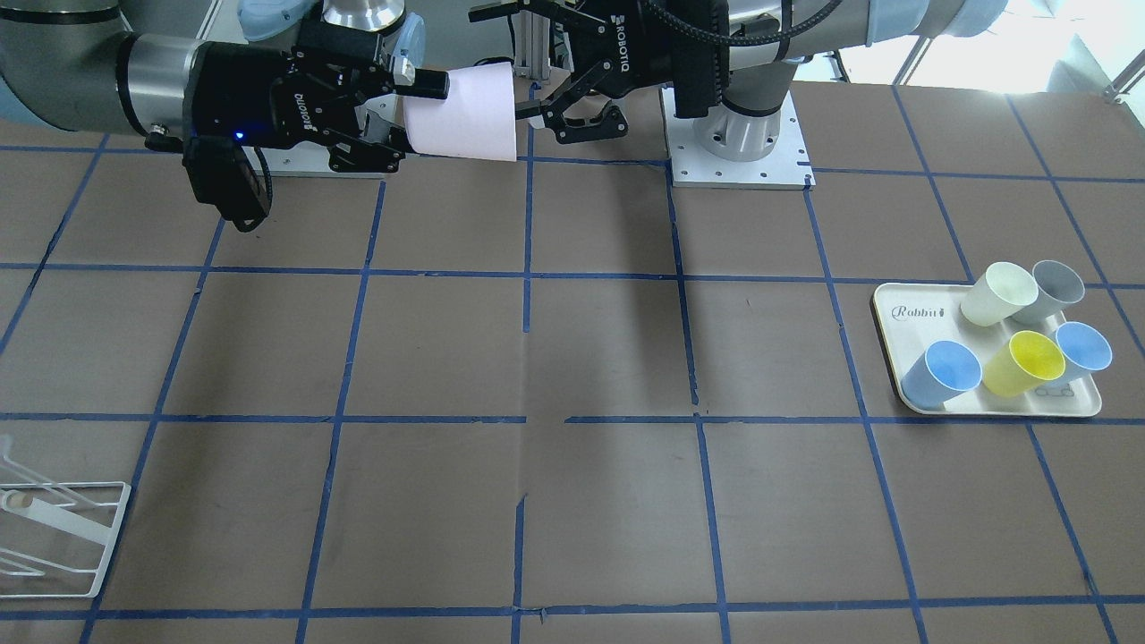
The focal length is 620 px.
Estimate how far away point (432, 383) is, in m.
0.87
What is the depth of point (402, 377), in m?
0.88
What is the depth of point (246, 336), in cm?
89.9
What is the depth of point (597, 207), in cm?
104.1
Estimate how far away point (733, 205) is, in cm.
105.8
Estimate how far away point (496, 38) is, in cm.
228.9
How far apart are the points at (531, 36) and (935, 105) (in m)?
0.79
